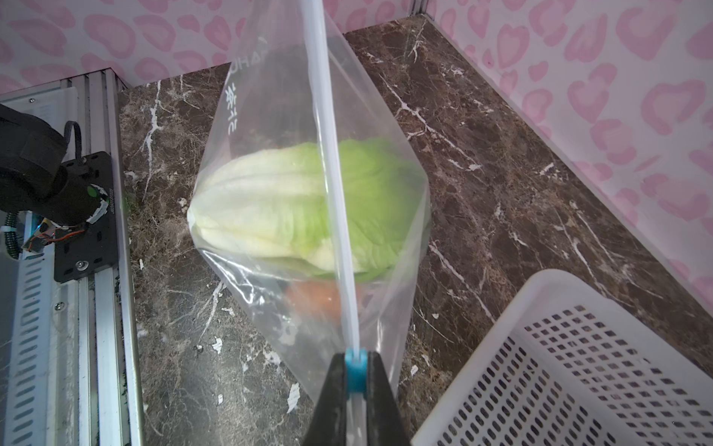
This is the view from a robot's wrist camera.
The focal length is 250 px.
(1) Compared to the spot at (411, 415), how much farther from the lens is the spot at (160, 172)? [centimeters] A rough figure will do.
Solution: 12 cm.
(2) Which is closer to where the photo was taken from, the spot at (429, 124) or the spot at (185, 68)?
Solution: The spot at (429, 124).
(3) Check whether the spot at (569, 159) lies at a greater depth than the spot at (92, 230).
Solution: Yes.
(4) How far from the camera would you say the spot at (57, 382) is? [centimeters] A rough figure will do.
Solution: 29 cm.
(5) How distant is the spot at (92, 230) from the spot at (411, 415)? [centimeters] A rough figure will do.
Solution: 48 cm.
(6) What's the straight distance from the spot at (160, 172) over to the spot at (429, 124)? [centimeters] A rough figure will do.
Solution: 48 cm.
